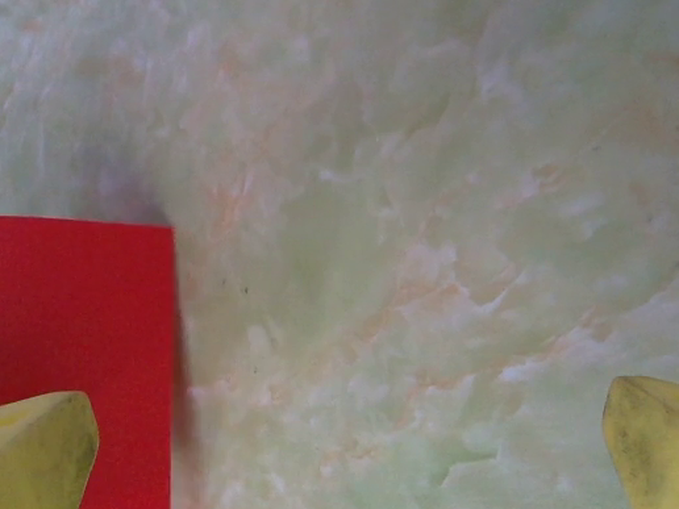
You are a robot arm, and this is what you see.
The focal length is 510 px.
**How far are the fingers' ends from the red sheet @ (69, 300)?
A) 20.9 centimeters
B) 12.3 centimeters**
A

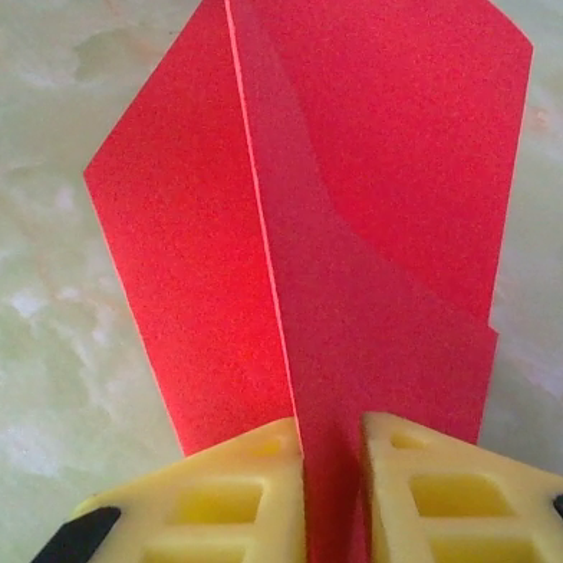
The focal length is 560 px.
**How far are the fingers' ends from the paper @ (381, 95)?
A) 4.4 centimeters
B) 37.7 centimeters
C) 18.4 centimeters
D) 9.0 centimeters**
D

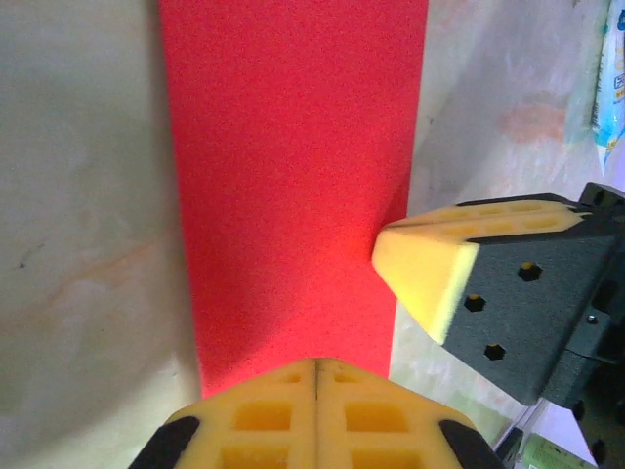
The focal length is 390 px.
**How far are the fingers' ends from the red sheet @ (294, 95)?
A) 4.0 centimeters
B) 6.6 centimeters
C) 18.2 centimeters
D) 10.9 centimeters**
B

